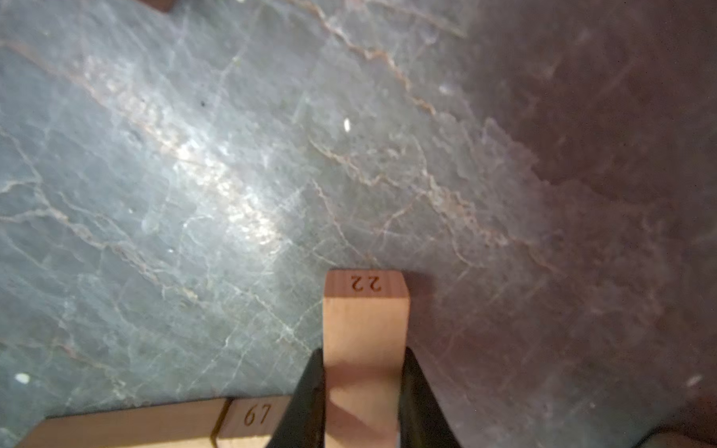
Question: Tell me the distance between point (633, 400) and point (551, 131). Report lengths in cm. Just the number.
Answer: 11.6

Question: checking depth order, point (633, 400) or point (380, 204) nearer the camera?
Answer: point (380, 204)

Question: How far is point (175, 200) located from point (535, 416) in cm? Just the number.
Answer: 15.7

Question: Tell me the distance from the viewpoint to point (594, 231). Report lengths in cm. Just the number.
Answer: 8.7

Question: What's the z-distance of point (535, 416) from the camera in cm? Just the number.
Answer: 11.5

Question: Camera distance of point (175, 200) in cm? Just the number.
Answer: 8.0

